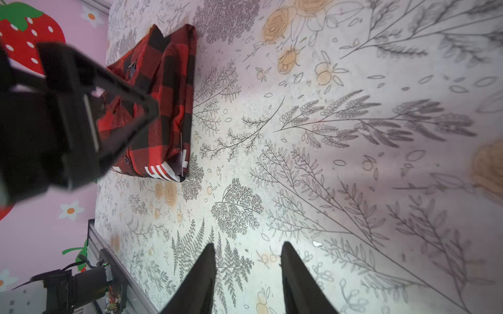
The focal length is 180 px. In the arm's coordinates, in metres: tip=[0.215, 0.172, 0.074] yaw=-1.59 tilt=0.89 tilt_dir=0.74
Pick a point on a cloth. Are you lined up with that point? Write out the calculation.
Cloth: pixel (156, 67)
Spot straight below the gripper: (297, 228)
Offset right in the image ≈ -0.200 m
Offset up in the image ≈ 0.194 m
Image right, in the arm's axes = (cos(yaw), sin(yaw)) = (cos(-1.59), sin(-1.59)) = (-0.019, -1.000)
Image up, in the arm's axes = (-sin(yaw), cos(yaw)) = (1.000, -0.019)
Move = offset right × image right + offset up × image up = -0.200 × (-0.019, -1.000) + 0.194 × (1.000, -0.019) = (0.198, 0.196) m
Goal = tip + move = (0.215, 0.172) + (0.198, 0.196) = (0.413, 0.368) m
Distance to move = √(0.198² + 0.196²) = 0.279 m
Lined up (within 0.02 m)? 0.279 ≥ 0.02, so no
